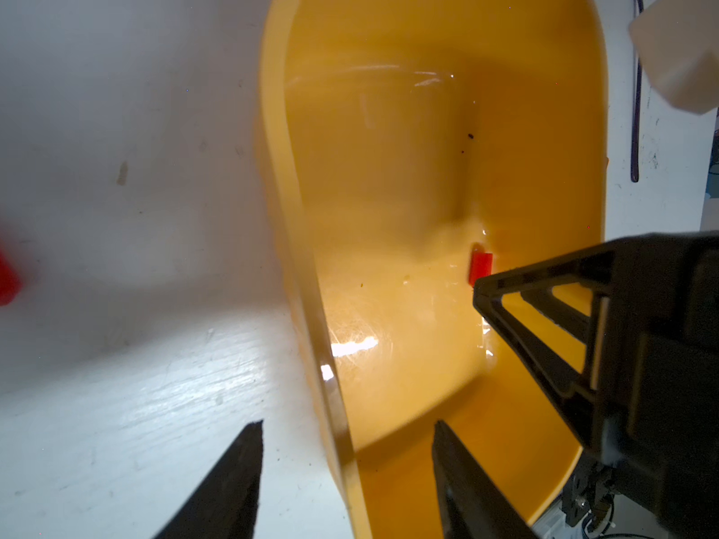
Question: Say whether the spot at pixel (60, 118) is located less than 200 mm from the camera that shot this.
Answer: Yes.

Question: In terms of distance to the camera, which is greater: the spot at pixel (611, 282) or the spot at pixel (482, 370)?
Answer: spot at pixel (482, 370)

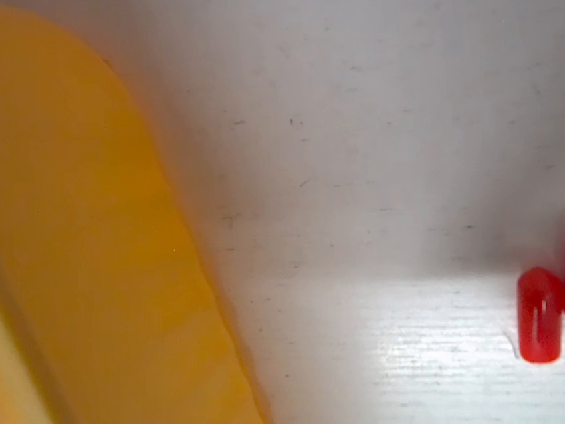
Question: Say whether the spot at pixel (87, 240) is located less than 200 mm from the camera that shot this.
Answer: Yes.

Question: In terms of distance to the camera, which is greater: the spot at pixel (146, 66) or the spot at pixel (512, 148)?
Answer: spot at pixel (146, 66)

